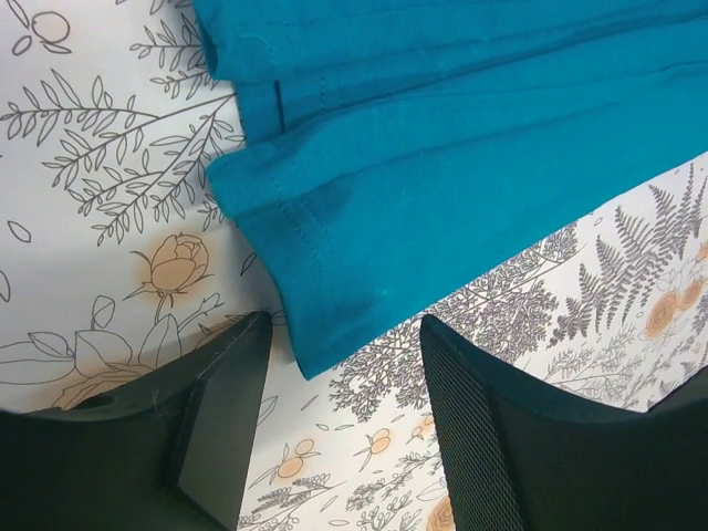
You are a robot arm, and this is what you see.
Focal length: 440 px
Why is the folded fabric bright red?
It isn't red; it's teal.
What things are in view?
A folded teal fabric item, a printed white surface and two dark gripper fingers are in view.
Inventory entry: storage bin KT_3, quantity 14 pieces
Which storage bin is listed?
The listed storage bin is KT_3.
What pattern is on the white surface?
Outlined leaves and orange-tinted flowers
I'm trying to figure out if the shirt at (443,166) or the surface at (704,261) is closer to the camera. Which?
shirt at (443,166)
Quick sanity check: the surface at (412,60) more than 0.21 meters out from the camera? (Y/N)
N
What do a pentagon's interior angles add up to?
The interior angles of a simple pentagon add up to 540 degrees.
